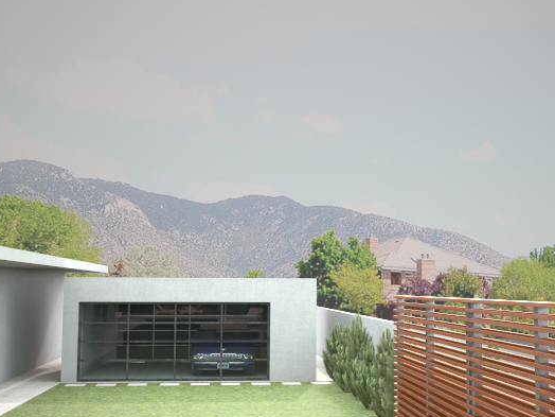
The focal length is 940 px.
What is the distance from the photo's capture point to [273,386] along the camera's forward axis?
24149 mm

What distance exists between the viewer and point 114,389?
23418mm

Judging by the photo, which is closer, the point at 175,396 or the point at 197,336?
the point at 175,396

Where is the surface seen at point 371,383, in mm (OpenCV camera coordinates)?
(1937, 3603, 19274)

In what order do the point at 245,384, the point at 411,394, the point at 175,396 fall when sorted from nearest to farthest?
the point at 411,394
the point at 175,396
the point at 245,384

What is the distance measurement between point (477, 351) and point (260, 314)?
1794cm

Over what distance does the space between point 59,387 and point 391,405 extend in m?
11.2

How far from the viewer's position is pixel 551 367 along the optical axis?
246 inches

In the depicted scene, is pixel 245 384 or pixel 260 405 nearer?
pixel 260 405

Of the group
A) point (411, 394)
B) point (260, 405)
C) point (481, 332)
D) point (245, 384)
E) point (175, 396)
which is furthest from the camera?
point (245, 384)

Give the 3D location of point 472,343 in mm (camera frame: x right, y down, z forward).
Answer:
(1759, 1213, 8364)

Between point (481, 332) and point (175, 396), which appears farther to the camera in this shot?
point (175, 396)

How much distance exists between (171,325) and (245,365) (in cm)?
229

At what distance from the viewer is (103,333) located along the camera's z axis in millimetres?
25532

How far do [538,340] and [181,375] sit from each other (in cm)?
1988

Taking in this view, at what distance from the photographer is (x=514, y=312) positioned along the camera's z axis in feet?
23.4

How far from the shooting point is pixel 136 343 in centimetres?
2556

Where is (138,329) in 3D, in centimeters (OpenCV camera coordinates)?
(-374, 326, 2558)

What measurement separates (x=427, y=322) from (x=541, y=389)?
3.66 metres

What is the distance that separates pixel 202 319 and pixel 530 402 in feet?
62.6

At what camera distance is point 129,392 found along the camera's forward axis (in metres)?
22.9

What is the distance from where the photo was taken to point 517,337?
698cm

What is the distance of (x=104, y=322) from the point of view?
2553 centimetres
